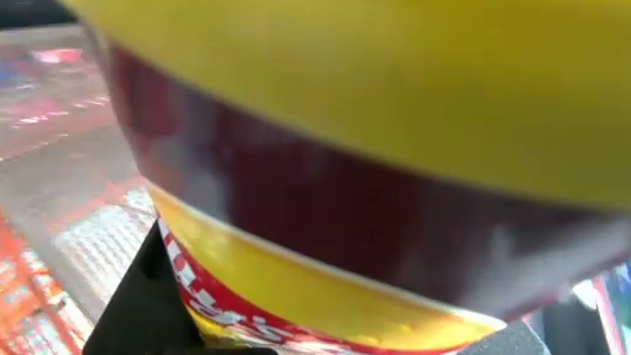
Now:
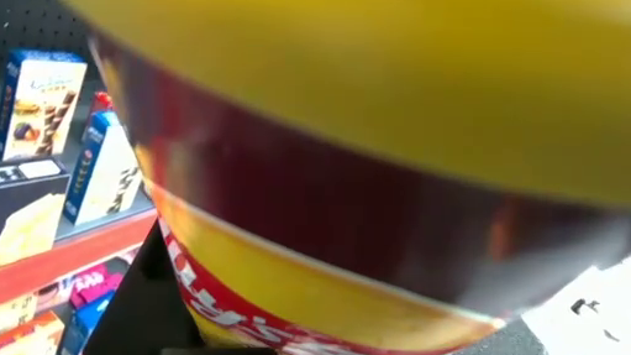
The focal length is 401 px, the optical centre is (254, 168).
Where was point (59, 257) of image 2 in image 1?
out of view
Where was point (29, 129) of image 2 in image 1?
out of view
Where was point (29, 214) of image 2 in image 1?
out of view
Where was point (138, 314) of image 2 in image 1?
on the gripper
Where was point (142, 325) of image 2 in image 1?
on the gripper
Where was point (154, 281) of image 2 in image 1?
on the gripper
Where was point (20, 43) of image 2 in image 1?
out of view
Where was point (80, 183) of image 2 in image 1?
out of view
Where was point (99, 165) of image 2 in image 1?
out of view
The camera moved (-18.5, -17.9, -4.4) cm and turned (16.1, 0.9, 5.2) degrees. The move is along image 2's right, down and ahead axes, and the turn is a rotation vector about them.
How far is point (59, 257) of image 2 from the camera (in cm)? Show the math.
In image 1: out of view, so can't triangulate
Depth ≈ 44.9 cm
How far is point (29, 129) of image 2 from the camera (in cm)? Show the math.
In image 1: out of view, so can't triangulate
Depth ≈ 51.4 cm
